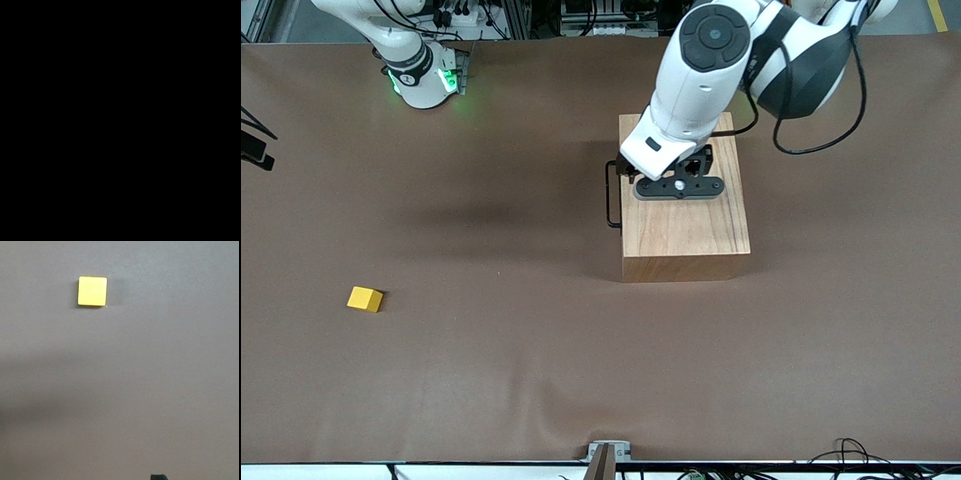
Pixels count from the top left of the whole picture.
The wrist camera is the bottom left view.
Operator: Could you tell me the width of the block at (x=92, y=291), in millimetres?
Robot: 53 mm
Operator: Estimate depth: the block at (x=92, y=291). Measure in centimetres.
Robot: 54.4 cm
